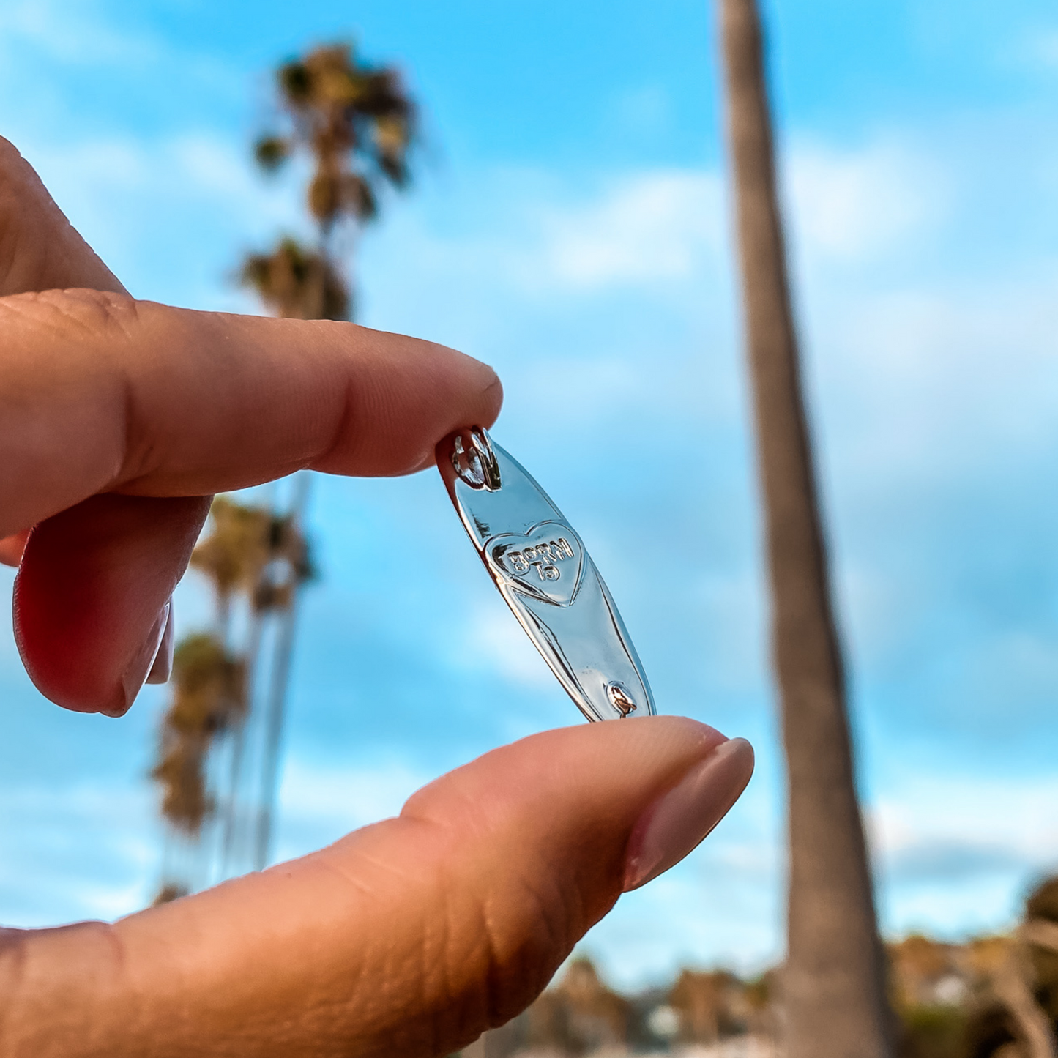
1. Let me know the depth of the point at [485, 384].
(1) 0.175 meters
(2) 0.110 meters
1
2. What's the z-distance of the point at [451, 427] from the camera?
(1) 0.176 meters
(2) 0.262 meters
1
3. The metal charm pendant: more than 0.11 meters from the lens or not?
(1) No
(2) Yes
2
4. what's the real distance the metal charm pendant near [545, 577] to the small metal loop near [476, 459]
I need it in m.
0.016 meters
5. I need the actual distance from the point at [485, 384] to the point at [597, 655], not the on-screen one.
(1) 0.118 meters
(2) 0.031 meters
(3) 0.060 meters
2
